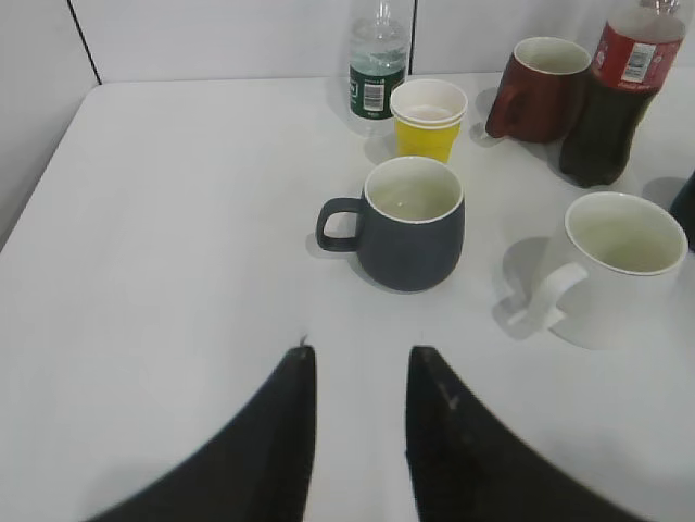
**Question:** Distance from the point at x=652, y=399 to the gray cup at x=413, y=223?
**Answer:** 8.0 inches

